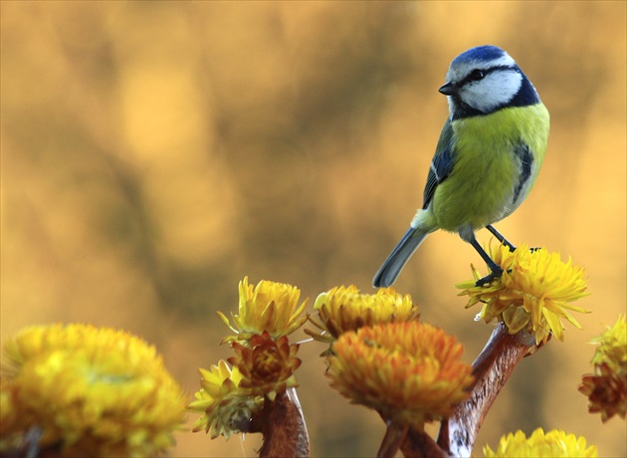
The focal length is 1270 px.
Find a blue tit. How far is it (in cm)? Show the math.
Position in the image: (478, 155)
Edges: (388, 285), (514, 62)
Size in pixels = √((514 - 388)² + (285 - 62)²) = 256 px
Real size ≈ 9.4 cm
Depth = focal length · real size / size in pixels = 1270 · 9.4 / 256 = 46.6 cm
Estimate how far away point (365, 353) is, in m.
0.277
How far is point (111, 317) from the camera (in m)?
0.613
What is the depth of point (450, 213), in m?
0.481
